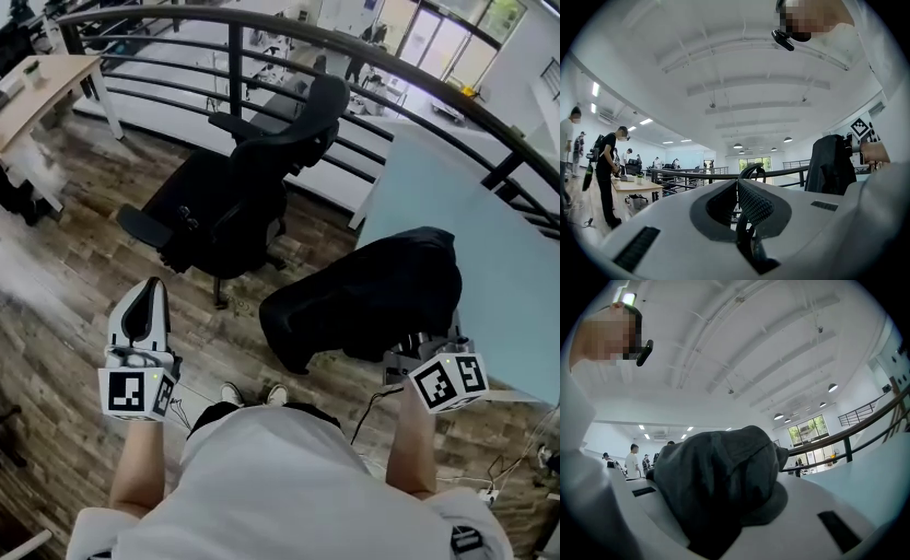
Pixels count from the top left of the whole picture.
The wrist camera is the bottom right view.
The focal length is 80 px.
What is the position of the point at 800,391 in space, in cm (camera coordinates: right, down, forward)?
(379.6, -182.0, 388.7)

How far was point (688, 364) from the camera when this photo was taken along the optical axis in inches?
65.90

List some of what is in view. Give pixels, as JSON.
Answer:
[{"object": "dark cloth", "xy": [718, 481]}]

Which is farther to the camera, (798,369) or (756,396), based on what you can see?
(756,396)

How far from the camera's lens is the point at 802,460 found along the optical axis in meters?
5.049

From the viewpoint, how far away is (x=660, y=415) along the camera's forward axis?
1.714 metres

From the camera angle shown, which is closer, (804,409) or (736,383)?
(736,383)

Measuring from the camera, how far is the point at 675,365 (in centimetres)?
156.5

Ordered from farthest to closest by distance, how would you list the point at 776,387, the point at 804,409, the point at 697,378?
1. the point at 804,409
2. the point at 776,387
3. the point at 697,378

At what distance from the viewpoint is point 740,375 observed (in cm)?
279.4

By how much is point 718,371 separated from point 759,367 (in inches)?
58.27

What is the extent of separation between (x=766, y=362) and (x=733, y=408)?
8.085 ft

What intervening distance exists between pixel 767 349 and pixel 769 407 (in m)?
3.784

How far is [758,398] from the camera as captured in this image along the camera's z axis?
4.565 metres

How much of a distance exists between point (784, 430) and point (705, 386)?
6.872 meters

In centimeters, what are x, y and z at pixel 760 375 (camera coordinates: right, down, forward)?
(101.3, -190.7, 299.6)

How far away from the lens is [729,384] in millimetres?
2935

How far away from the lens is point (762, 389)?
3.885 m
